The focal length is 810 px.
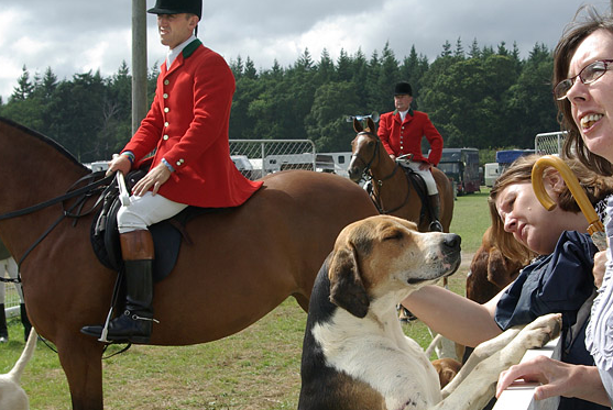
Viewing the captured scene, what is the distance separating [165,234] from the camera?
561 cm

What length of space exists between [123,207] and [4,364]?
15.6 feet

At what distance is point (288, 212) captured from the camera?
601 cm

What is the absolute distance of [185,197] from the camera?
557 centimetres

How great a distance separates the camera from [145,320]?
534 cm

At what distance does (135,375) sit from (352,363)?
6338mm

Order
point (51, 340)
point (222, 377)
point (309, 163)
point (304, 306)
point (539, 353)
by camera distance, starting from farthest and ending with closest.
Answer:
point (309, 163), point (222, 377), point (304, 306), point (51, 340), point (539, 353)

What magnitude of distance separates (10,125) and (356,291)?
409 cm

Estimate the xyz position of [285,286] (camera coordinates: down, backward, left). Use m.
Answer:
(0.60, -5.92, 0.15)

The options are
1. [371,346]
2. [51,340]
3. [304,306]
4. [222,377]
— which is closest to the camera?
[371,346]

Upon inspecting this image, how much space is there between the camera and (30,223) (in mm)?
5736

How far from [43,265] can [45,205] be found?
45cm

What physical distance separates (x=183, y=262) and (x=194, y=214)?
1.15 ft

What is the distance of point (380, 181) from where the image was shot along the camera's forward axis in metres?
12.5

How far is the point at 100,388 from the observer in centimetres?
540

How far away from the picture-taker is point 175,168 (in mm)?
5475

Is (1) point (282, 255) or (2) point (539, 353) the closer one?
(2) point (539, 353)

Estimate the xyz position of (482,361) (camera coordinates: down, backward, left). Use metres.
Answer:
(0.54, -2.75, -0.61)

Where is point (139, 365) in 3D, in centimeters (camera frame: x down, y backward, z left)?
(180, -917, 186)

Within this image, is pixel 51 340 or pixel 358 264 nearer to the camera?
pixel 358 264

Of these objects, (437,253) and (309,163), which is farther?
(309,163)

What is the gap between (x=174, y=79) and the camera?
5.78 metres

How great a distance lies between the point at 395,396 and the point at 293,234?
3.32 m
